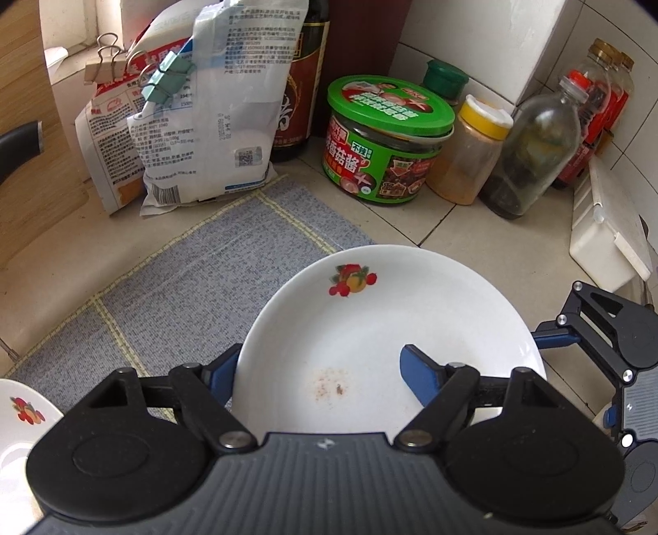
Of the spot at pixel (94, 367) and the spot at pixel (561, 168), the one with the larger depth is the spot at pixel (561, 168).
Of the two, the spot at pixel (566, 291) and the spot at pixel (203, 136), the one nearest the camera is the spot at pixel (203, 136).
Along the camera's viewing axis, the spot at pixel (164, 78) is 0.132 metres out.
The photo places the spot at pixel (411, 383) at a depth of 0.134 metres.
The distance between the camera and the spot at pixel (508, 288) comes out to 0.230 metres.
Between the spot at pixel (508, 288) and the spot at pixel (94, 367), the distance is 0.314 metres.
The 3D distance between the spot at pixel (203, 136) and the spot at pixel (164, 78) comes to 0.051 metres.
